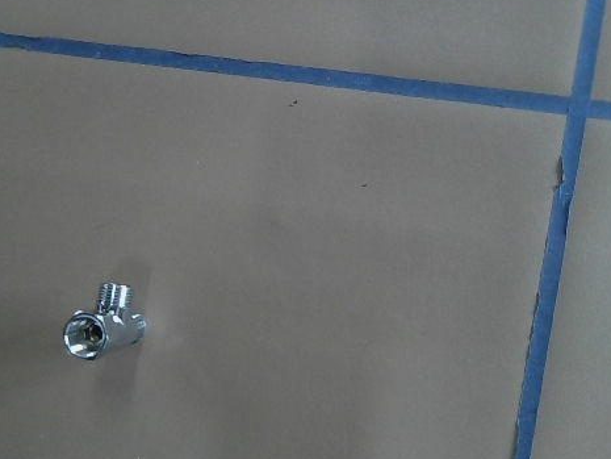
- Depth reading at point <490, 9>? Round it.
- 0.36 m
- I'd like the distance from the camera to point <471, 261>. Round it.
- 0.35 m
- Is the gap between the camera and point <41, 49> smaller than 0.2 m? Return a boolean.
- False
